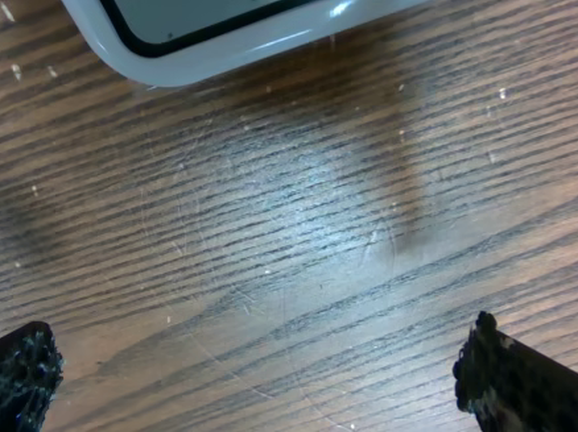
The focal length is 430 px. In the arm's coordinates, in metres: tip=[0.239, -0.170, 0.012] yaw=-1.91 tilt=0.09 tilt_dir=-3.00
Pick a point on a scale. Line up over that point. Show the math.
Scale: pixel (182, 17)
Going straight down, the gripper lands at: (261, 278)
Gap right in the picture: about -0.012 m
Gap up in the picture: about 0.068 m
Picture right, in the arm's axes = (cos(yaw), sin(yaw)) = (cos(-1.91), sin(-1.91)) = (-0.333, -0.943)
Picture up, in the arm's axes = (-sin(yaw), cos(yaw)) = (0.943, -0.333)
Move = gap right * picture right + gap up * picture up = -0.012 * (-0.333, -0.943) + 0.068 * (0.943, -0.333) = (0.068, -0.011) m
Target = tip + move = (0.239, -0.170) + (0.068, -0.011) = (0.307, -0.181) m
Distance to move = sqrt(0.068^2 + (-0.011)^2) = 0.069 m
Lined up before moving (within 0.02 m)? 0.069 >= 0.02, so no
